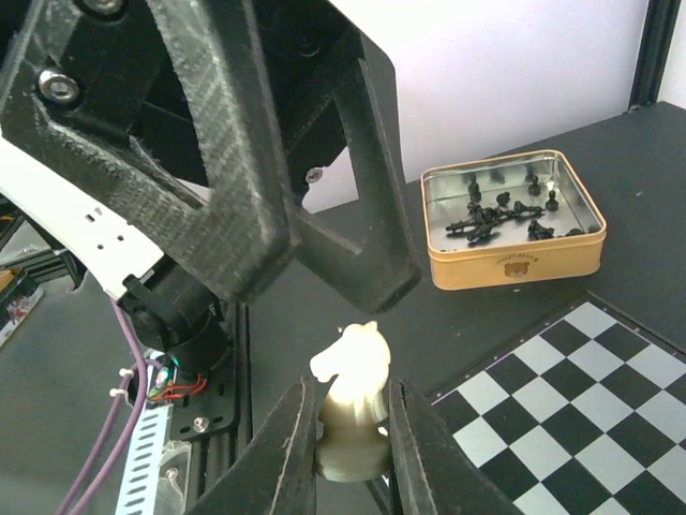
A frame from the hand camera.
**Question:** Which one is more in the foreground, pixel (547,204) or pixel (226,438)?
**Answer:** Pixel (226,438)

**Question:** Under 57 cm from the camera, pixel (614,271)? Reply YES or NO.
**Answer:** YES

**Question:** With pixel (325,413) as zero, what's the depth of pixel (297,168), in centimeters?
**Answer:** 4.7 cm

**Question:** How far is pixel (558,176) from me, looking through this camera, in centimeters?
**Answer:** 54.4 cm

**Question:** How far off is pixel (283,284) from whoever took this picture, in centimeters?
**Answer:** 56.8 cm

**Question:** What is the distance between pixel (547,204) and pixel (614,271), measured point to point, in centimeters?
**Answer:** 12.8 cm

